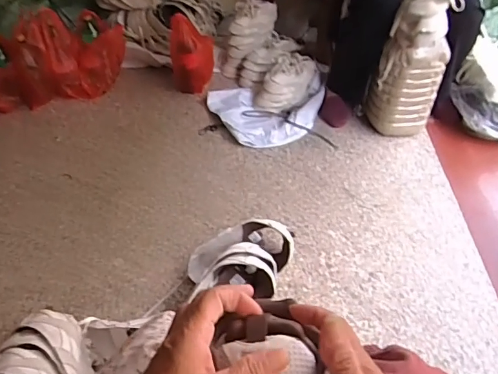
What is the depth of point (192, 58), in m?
1.497
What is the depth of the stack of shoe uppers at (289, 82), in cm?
152.6
